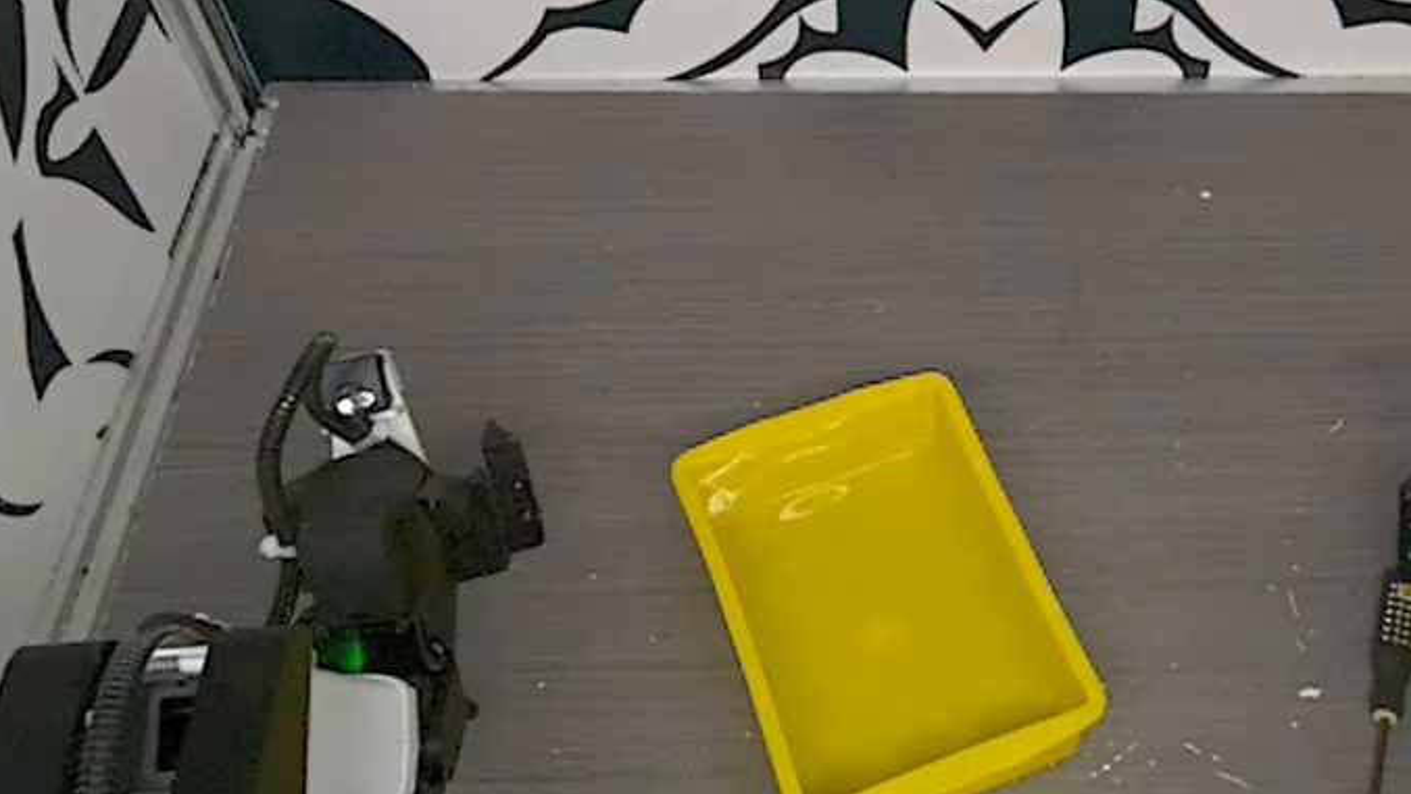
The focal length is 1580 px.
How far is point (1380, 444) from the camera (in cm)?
103.8
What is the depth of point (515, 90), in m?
1.273
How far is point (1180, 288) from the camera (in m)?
1.136
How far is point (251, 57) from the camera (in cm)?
126.4
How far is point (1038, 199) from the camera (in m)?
1.229
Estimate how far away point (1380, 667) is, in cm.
92.3
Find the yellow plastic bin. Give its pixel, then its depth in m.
(897, 638), 0.955 m
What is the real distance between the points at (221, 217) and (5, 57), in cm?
24.2
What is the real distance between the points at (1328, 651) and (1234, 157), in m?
0.452
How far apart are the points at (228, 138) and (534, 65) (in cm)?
25.8
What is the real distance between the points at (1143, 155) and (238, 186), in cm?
70.5
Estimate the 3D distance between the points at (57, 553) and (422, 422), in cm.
36.8
